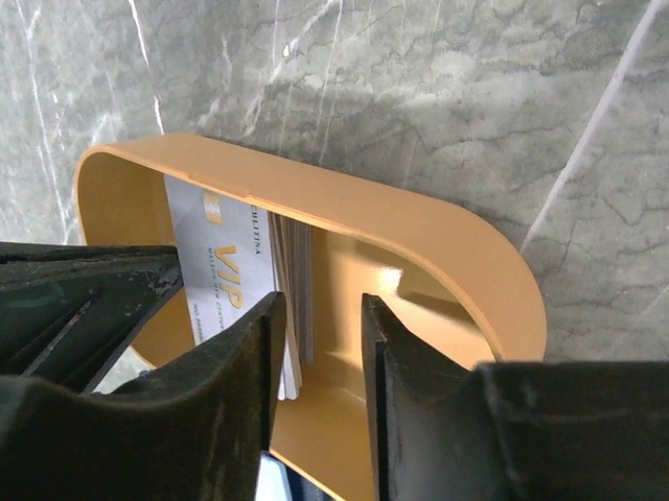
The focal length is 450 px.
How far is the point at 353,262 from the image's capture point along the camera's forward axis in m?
0.17

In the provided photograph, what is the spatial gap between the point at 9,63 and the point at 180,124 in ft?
0.55

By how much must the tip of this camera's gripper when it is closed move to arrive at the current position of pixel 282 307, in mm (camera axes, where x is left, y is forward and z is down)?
(13, 2, 1)

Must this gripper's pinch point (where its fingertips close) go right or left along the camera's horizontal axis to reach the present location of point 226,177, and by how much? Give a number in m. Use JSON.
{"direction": "left", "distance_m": 0.029}

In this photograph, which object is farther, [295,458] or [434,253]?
[295,458]

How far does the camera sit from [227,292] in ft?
0.57

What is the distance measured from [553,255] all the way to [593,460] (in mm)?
106

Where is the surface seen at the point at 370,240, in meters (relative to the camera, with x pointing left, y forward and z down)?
(-0.008, 0.106, -0.002)

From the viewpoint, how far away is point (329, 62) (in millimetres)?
146

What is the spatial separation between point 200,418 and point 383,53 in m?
0.11

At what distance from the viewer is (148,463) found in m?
0.05

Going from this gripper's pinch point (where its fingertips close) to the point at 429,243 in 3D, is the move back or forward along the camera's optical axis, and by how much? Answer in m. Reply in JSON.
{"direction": "back", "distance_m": 0.043}

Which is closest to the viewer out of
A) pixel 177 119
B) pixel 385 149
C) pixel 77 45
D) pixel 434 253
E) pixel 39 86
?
pixel 434 253

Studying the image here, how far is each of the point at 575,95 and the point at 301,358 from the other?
0.460 ft

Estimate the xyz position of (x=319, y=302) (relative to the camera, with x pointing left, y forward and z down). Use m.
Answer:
(0.006, 0.184, 0.021)

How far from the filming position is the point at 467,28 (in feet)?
0.39

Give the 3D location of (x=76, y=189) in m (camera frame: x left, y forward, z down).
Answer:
(0.107, 0.189, -0.025)

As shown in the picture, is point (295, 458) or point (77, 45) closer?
point (295, 458)

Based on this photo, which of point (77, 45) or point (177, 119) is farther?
point (77, 45)

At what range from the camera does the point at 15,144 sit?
32.5 centimetres

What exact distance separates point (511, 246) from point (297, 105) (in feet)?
0.29

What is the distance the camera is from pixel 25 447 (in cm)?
3.7

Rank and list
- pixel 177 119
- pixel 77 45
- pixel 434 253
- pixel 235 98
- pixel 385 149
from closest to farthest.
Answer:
pixel 434 253
pixel 385 149
pixel 235 98
pixel 177 119
pixel 77 45

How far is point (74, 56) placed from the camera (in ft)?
0.78

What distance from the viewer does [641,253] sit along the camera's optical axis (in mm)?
112

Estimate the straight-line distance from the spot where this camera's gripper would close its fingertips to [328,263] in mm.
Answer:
27
